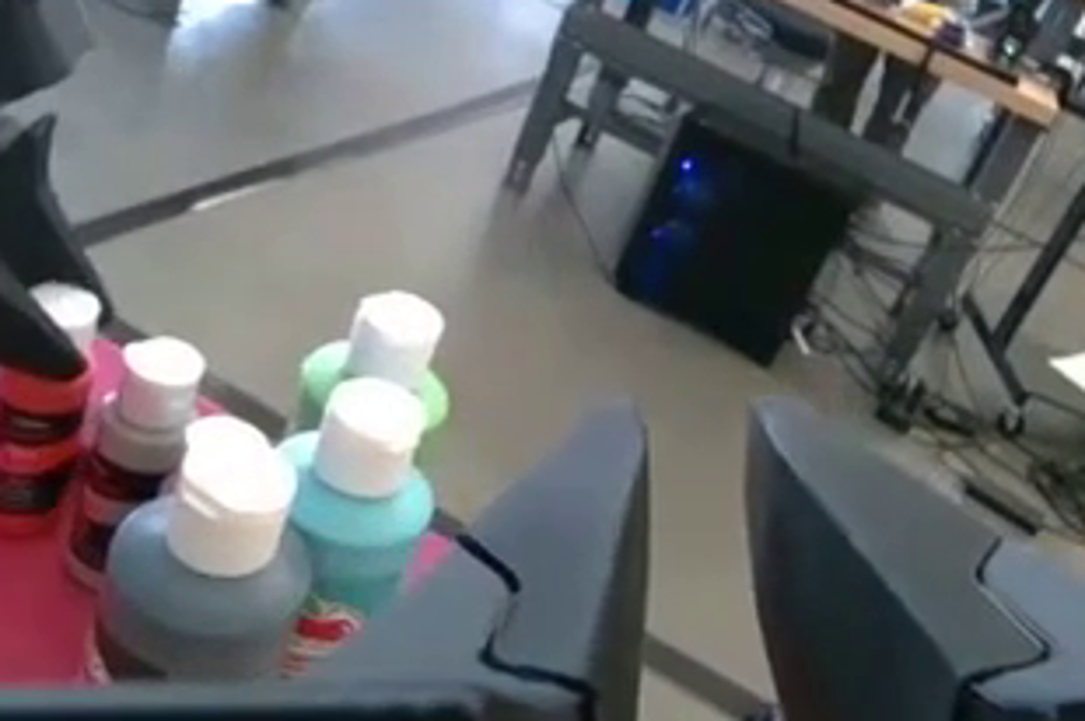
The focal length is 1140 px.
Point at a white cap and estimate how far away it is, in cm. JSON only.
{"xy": [239, 481], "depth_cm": 27.1}
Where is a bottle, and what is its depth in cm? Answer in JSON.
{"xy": [208, 579], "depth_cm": 27.2}
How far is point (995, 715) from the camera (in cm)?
5.9
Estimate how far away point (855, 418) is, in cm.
275.5
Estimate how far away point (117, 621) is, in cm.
27.2
